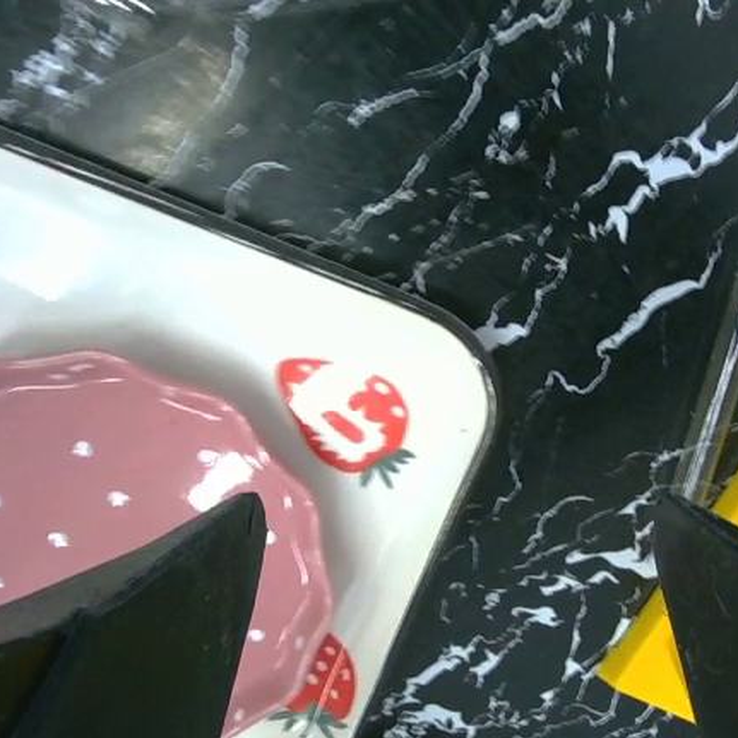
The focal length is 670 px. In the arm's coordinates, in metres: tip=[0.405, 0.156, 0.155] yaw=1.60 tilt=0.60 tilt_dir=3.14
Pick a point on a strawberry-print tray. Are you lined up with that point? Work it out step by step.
Strawberry-print tray: pixel (43, 255)
Where the gripper would land if lowered straight down: (452, 381)
Offset right in the picture ≈ -0.162 m
Offset up in the picture ≈ 0.051 m
Picture right, in the arm's axes = (cos(yaw), sin(yaw)) = (cos(1.60), sin(1.60)) = (-0.029, 1.000)
Picture up, in the arm's axes = (-sin(yaw), cos(yaw)) = (-1.000, -0.029)
Move = offset right · picture right + offset up · picture up = -0.162 · (-0.029, 1.000) + 0.051 · (-1.000, -0.029) = (-0.046, -0.163) m
Target = tip + move = (0.405, 0.156) + (-0.046, -0.163) = (0.359, -0.007) m
Distance to move = √((-0.046)² + (-0.163)²) = 0.169 m
Lined up (within 0.02 m)? 0.169 ≥ 0.02, so no
